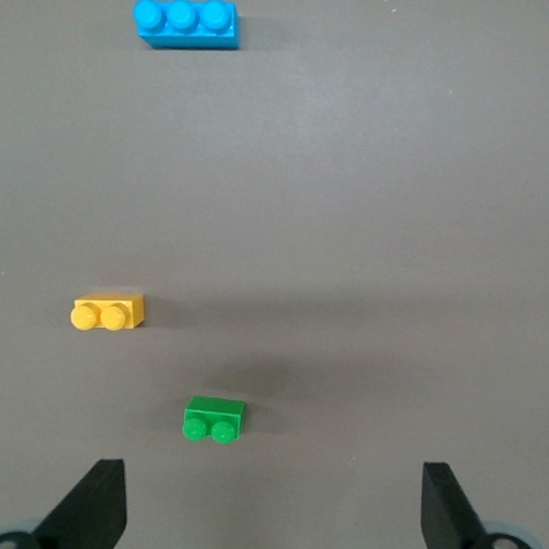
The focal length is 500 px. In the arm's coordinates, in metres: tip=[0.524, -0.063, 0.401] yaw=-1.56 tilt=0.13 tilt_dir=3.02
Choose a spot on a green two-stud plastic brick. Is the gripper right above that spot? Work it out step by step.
Green two-stud plastic brick: at (216, 418)
Going straight down, the gripper lands at: (305, 259)
Error right in the picture ~ -0.101 m
Error up in the picture ~ -0.170 m
Picture right, in the arm's axes = (cos(yaw), sin(yaw)) = (cos(-1.56), sin(-1.56)) = (0.011, -1.000)
Picture up, in the arm's axes = (-sin(yaw), cos(yaw)) = (1.000, 0.011)
Move = error right * picture right + error up * picture up = -0.101 * (0.011, -1.000) + (-0.170) * (1.000, 0.011) = (-0.171, 0.099) m
New position = tip + move = (0.524, -0.063) + (-0.171, 0.099) = (0.353, 0.036) m
Distance to move = sqrt((-0.171)**2 + 0.099**2) = 0.198 m
Lined up (within 0.02 m)? 0.198 >= 0.02, so no
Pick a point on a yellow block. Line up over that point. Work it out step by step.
Yellow block: at (99, 310)
Going straight down, the gripper lands at: (305, 259)
Error right in the picture ~ -0.218 m
Error up in the picture ~ -0.042 m
Picture right, in the arm's axes = (cos(yaw), sin(yaw)) = (cos(-1.56), sin(-1.56)) = (0.011, -1.000)
Picture up, in the arm's axes = (-sin(yaw), cos(yaw)) = (1.000, 0.011)
Move = error right * picture right + error up * picture up = -0.218 * (0.011, -1.000) + (-0.042) * (1.000, 0.011) = (-0.044, 0.218) m
New position = tip + move = (0.524, -0.063) + (-0.044, 0.218) = (0.480, 0.155) m
Distance to move = sqrt((-0.044)**2 + 0.218**2) = 0.222 m
Lined up already (within 0.02 m)? 0.222 >= 0.02, so no
